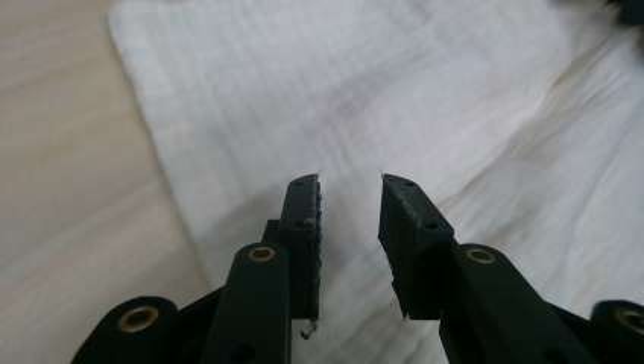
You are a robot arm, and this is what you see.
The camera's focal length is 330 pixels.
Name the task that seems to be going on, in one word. Folding
Which is closest to the camera between the surface at column 517, row 38 and the surface at column 193, row 163? surface at column 193, row 163
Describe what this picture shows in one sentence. A black two-fingered gripper is held above a wrinkled white cloth lying on a pale wood-like surface.
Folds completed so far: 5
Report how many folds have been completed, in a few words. 5 folds completed
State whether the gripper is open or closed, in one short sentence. The gripper is open.
how far the surface at column 439, row 314 from the cloth near column 365, row 97
Give it in centimetres. Number only. 11.3
Tell me which of the cloth near column 365, row 97 and the surface at column 176, row 247 sits nearer to the lens. surface at column 176, row 247
